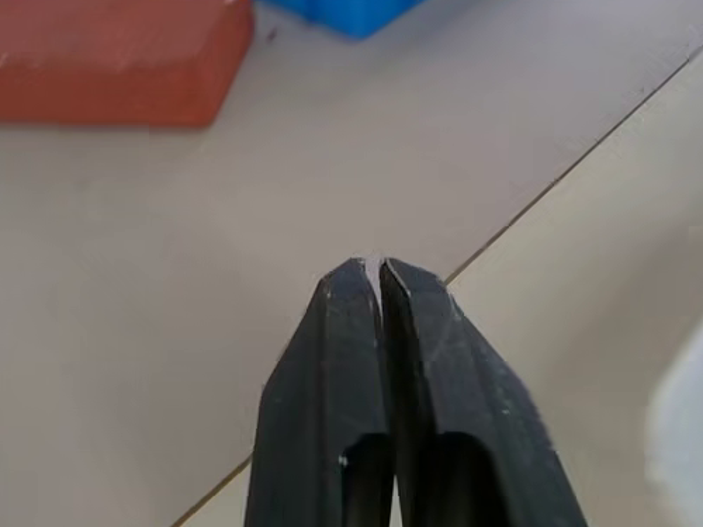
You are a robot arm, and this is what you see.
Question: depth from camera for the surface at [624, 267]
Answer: Its depth is about 241 mm.

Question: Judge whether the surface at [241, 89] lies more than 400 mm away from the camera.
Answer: no

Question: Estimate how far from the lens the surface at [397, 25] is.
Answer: I'd estimate 379 mm.

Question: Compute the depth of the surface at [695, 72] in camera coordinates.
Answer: Close to 328 mm.

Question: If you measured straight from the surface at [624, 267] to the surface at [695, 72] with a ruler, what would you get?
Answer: It comes to 167 mm.

